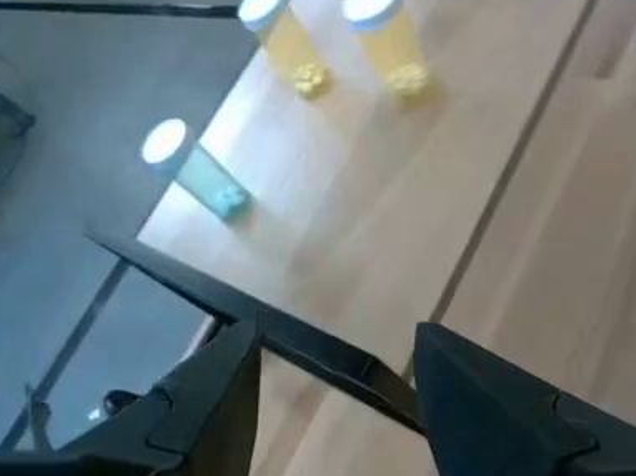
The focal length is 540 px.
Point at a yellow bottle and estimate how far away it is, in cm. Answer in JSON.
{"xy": [267, 15], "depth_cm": 27.2}
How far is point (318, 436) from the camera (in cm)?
37.9
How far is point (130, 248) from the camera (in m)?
0.28
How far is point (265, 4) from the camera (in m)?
0.27
